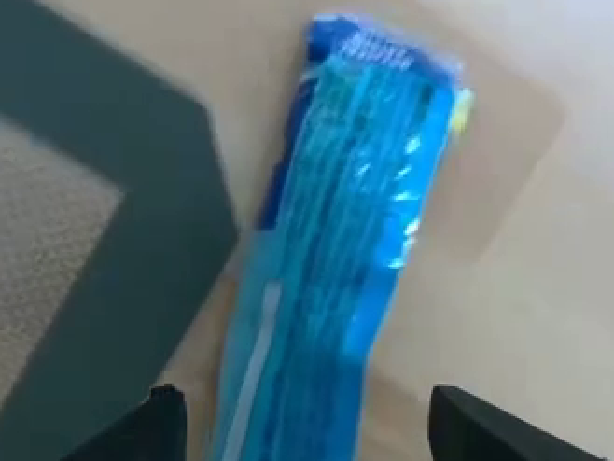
Estimate the distance between the fingertips and the blue bar @ column 329, row 320. [cm] Just the number.
2

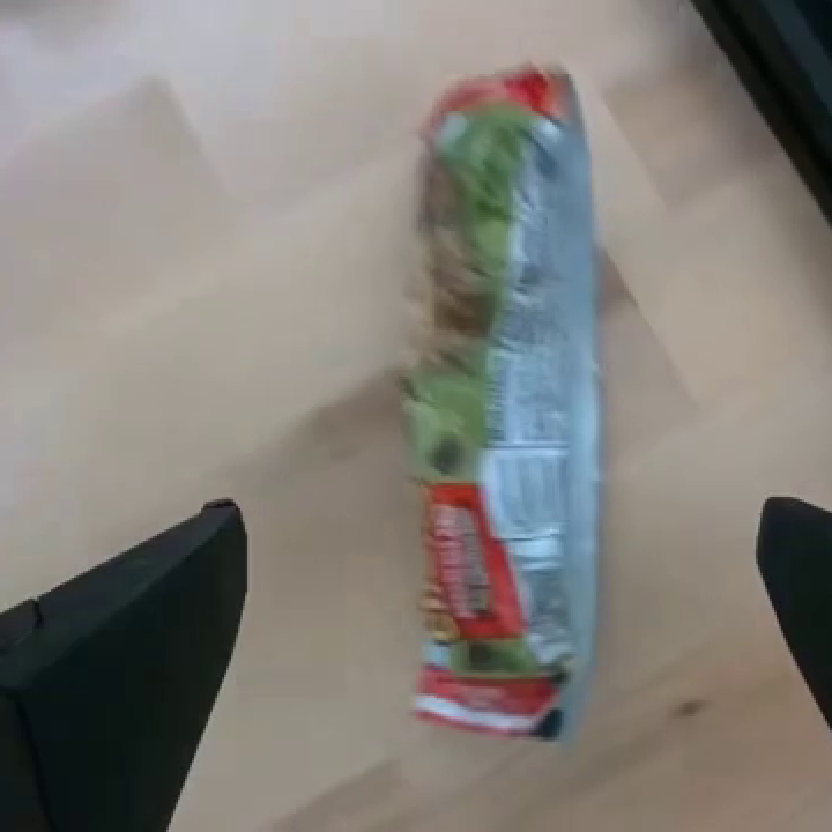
Estimate the distance between the fingertips and the red-and-green granola bar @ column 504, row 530. [cm] Just the number.
4

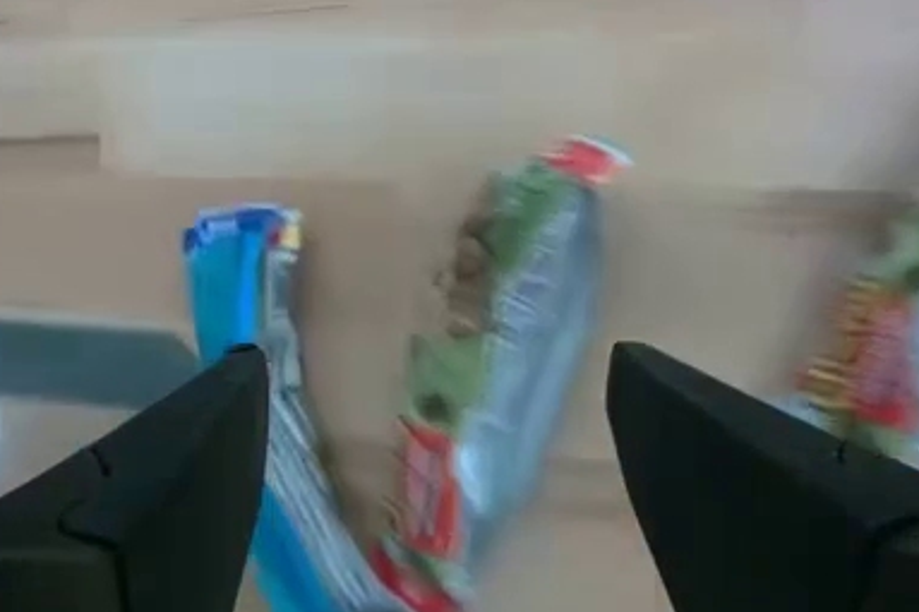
Estimate the distance between the fingertips and the green-and-red bar @ column 493, row 390. [cm] Just the number.
9

